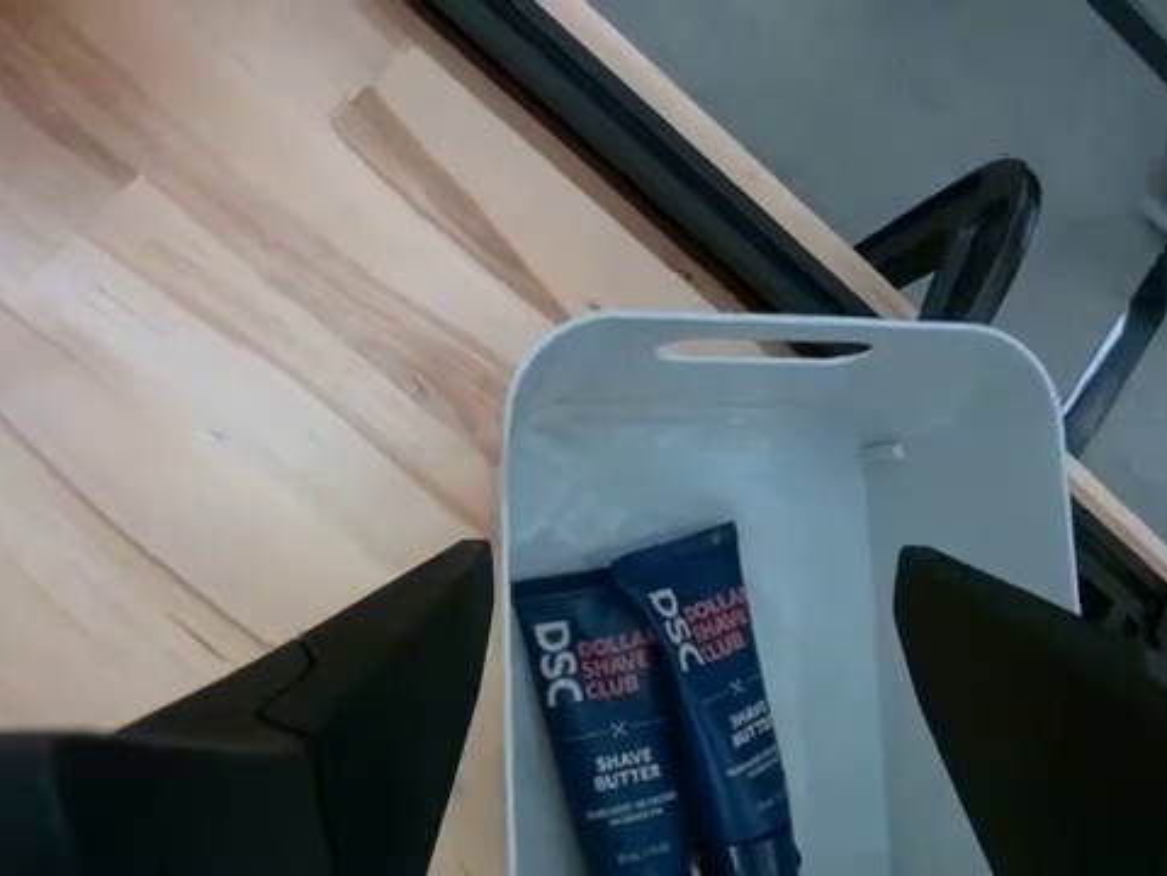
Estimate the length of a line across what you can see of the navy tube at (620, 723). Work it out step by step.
Real size: about 3.4 cm
Opposite edges: (551, 741), (667, 712)
Size in the image = sqrt((667 - 551)^2 + (741 - 712)^2) = 120 px
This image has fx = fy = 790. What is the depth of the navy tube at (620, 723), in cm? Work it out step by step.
Depth = focal length * real size / size in the image = 790 * 3.4 / 120 = 22.4 cm
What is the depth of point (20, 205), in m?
0.215
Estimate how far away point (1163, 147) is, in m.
1.472
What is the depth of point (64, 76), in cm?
22.2
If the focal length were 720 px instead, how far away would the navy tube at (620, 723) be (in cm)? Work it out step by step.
Depth = focal length * real size / size in the image = 720 * 3.4 / 120 = 20.4 cm
